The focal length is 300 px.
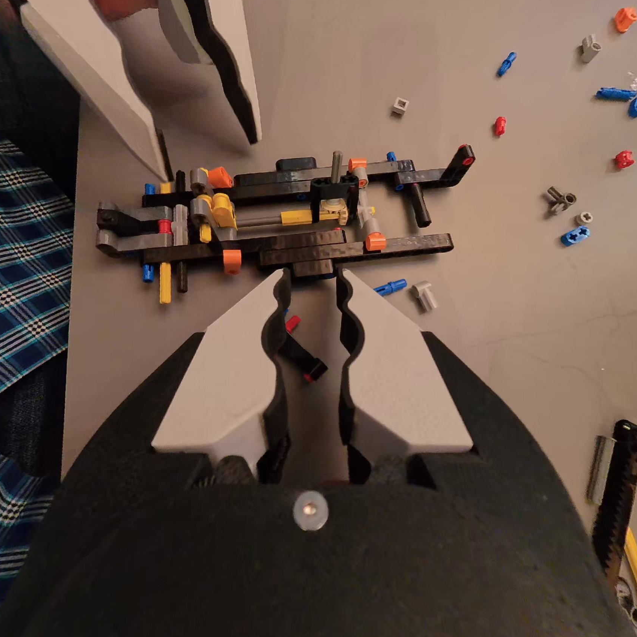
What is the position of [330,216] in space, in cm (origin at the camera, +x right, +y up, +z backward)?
(0.6, 5.5, -15.9)

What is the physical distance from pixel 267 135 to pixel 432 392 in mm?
173

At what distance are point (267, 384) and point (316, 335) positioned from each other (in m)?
0.081

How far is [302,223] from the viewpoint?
0.522 feet

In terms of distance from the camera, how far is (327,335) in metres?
0.157

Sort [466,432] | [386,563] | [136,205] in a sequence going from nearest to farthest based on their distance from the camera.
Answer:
[386,563]
[466,432]
[136,205]

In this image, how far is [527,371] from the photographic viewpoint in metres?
0.161

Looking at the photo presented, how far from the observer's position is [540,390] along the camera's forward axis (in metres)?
0.160

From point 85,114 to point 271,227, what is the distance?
130mm

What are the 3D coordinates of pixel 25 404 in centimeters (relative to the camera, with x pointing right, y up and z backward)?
(-15.1, -4.3, -15.7)

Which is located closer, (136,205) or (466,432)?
(466,432)

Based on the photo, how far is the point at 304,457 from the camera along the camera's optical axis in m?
0.146

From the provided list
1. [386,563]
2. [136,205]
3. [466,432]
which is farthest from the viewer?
[136,205]

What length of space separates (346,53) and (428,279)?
0.162m

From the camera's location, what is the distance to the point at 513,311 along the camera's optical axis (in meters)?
0.167

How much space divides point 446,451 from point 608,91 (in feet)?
0.905

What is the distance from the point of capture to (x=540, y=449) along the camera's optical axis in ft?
0.213

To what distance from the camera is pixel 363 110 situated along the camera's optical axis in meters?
0.184

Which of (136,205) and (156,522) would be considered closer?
(156,522)

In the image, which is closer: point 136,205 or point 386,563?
point 386,563

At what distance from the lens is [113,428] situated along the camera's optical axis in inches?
2.63

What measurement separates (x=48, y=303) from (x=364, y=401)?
0.185 meters

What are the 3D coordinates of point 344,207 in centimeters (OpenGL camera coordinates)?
(1.4, 5.9, -15.7)
